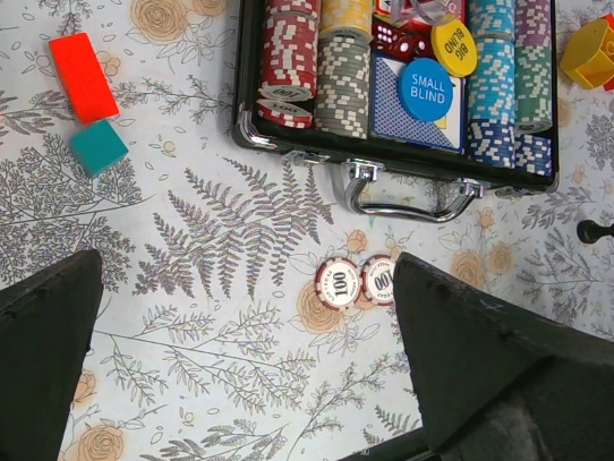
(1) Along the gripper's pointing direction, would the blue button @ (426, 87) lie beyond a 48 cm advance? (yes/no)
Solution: No
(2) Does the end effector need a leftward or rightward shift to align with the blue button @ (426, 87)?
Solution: Right
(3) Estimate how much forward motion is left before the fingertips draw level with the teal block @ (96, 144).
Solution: 13.0 cm
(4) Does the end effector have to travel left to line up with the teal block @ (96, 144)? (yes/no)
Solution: Yes
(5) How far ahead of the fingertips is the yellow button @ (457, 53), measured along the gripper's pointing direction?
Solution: 25.8 cm
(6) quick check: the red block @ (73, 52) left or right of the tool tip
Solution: Left
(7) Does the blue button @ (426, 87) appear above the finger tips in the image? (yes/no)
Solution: Yes
